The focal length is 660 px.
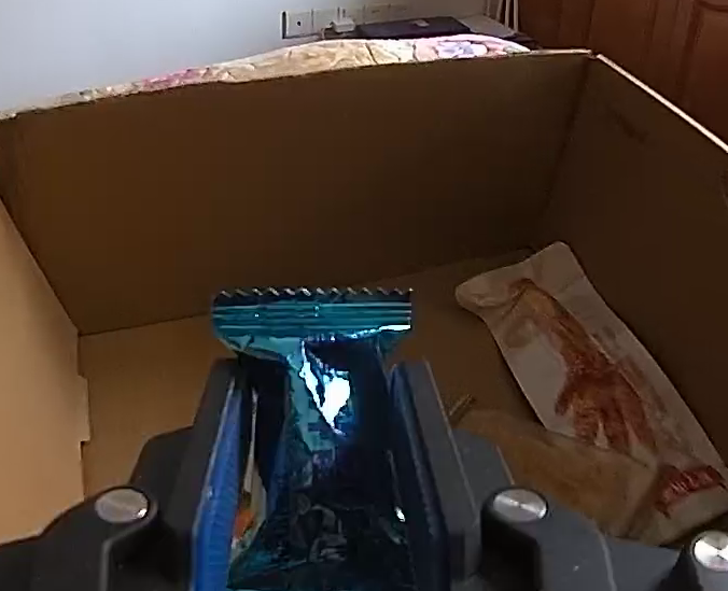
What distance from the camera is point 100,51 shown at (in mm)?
1679

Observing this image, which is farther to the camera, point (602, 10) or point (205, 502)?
point (602, 10)

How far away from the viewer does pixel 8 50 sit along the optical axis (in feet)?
5.098

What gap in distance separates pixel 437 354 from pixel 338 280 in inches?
2.59

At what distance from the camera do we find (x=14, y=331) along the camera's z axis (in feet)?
0.753

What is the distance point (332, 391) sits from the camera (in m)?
0.112

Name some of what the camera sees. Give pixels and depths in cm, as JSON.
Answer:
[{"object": "blue packet", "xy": [330, 431], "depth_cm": 10.9}]

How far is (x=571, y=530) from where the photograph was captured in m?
0.078

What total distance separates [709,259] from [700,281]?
1.1cm

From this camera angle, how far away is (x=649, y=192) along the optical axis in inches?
11.34

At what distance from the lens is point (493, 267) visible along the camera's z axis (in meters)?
0.366

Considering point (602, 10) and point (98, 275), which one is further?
point (602, 10)

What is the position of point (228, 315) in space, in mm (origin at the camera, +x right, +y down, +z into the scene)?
(-25, 4, 121)

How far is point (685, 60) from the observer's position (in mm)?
1411

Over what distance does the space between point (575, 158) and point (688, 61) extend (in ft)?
4.457

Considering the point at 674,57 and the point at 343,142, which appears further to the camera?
the point at 674,57

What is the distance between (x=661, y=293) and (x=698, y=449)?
0.075 meters

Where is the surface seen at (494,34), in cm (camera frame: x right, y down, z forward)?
(42.2, -80.8, 194.1)
